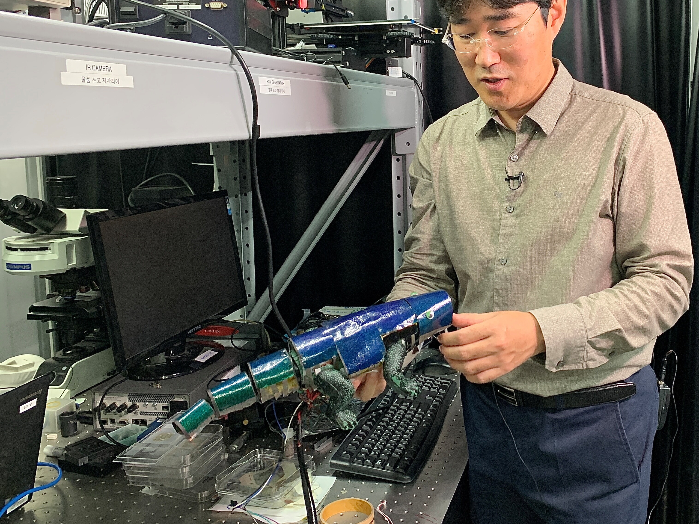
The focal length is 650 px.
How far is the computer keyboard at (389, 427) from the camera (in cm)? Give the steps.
Endpoints: (436, 376), (367, 475)
Physical size ≈ 25.5 cm
Apparent size = sqrt((436 - 367)^2 + (475 - 376)^2) = 121 px
Depth = focal length * physical size / apparent size = 650 * 25.5 / 121 = 137.0 cm
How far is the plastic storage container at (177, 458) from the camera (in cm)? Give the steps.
Endpoints: (115, 458), (224, 458)
Physical size ≈ 20.4 cm
Apparent size = 224 - 115 = 109 px
Depth = focal length * physical size / apparent size = 650 * 20.4 / 109 = 121.7 cm
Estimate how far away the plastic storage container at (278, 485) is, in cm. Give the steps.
Endpoints: (216, 489), (314, 463)
Physical size ≈ 18.8 cm
Apparent size = sqrt((314 - 216)^2 + (489 - 463)^2) = 101 px
Depth = focal length * physical size / apparent size = 650 * 18.8 / 101 = 121.0 cm
